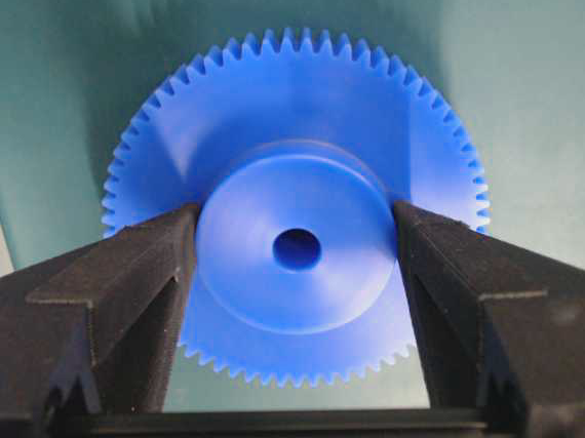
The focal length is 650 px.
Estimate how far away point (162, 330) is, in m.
0.14
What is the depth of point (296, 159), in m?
0.16
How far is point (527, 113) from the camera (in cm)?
17.9
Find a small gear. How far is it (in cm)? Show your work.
Location: (293, 134)
Endpoints: (195, 276), (449, 105)
Apparent size = sqrt((449 - 195)^2 + (276 - 105)^2) = 306 px
Real size ≈ 7.7 cm
Depth = focal length * real size / apparent size = 650 * 7.7 / 306 = 16.4 cm
